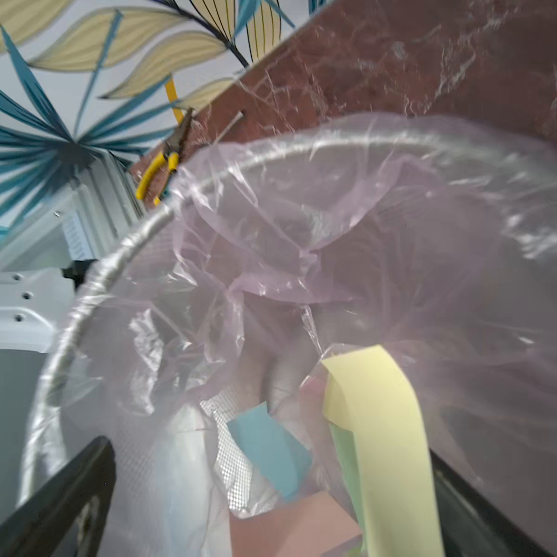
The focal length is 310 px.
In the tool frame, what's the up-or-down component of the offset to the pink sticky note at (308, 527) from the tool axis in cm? 11.2 cm down.
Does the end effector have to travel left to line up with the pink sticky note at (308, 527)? No.
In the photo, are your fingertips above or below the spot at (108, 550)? Above.
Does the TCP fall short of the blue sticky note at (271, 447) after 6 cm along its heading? Yes.
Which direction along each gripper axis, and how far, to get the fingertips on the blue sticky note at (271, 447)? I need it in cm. 1.4 cm to the right / 14.8 cm down / 10.9 cm forward.
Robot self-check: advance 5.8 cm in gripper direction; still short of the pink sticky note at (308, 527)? No.
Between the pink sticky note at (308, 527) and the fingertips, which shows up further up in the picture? The fingertips.
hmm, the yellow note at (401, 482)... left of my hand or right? Right.
